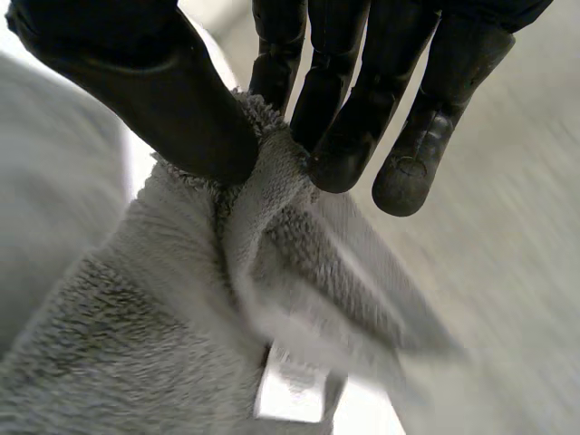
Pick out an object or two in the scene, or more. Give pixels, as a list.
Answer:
- towel (137,343)
- small white label (290,390)

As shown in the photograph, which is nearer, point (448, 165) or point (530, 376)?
point (530, 376)

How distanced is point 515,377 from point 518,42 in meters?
0.509

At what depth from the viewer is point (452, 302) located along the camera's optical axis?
1.829ft

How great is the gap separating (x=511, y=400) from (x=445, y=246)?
0.234 m

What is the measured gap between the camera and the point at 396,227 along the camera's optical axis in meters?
0.616

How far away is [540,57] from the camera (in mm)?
539

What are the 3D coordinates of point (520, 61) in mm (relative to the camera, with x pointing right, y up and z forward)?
(365, 240, 552)

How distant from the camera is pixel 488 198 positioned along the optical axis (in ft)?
1.808

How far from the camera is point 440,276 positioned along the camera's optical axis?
57.0cm

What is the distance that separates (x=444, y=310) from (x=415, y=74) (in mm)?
405

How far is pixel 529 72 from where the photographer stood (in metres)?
0.544

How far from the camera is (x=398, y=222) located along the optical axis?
2.019 ft

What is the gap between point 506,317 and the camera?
51.9cm

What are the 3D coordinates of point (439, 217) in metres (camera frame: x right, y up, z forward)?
(0.249, -0.006, 0.583)

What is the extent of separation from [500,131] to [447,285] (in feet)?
0.838
